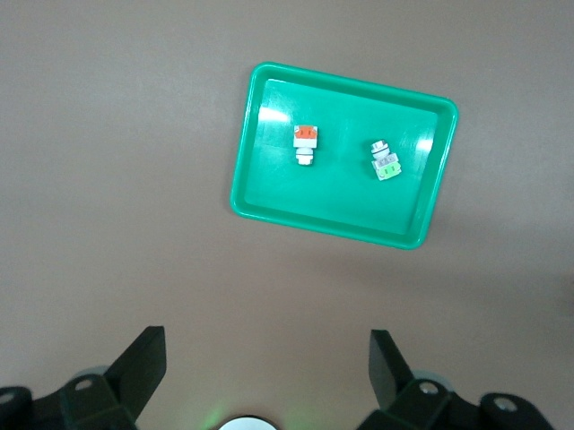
Input: What's the distance to pixel (122, 357) from the camera position (centimetres)?
Output: Estimated at 12.1 cm.
Input: What distance separates pixel (225, 305) from the camera (centimetres)?
Output: That's 65.0 cm.
Input: Compute the depth of pixel (422, 240) in camera coordinates. Use centimetres.
Output: Estimated at 58.9 cm.
Input: Estimate depth: pixel (235, 262). Use centimetres.
Output: I'd estimate 63.3 cm.
Input: Checking: how far is pixel (98, 319) from my camera right now (centimetres)?
Output: The depth is 66.3 cm.
Input: Pixel (241, 258) is how far from the camera (centimetres)?
Output: Looks like 63.1 cm.
Input: What's the length of the vector from pixel (122, 357) to pixel (235, 262) (centimetres)?
Output: Roughly 51.5 cm in a straight line.
